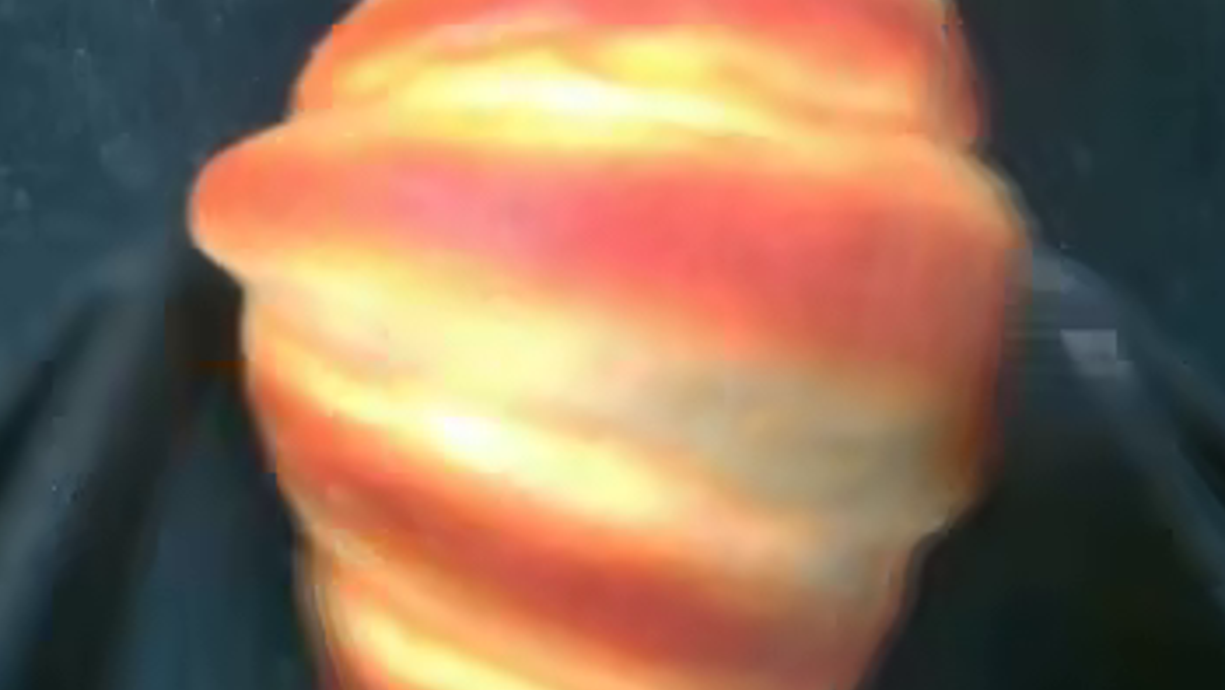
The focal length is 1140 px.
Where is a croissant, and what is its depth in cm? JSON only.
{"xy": [614, 229], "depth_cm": 8.5}
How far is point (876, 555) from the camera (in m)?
0.094
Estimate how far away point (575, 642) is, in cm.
9.4
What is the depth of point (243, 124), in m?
0.133
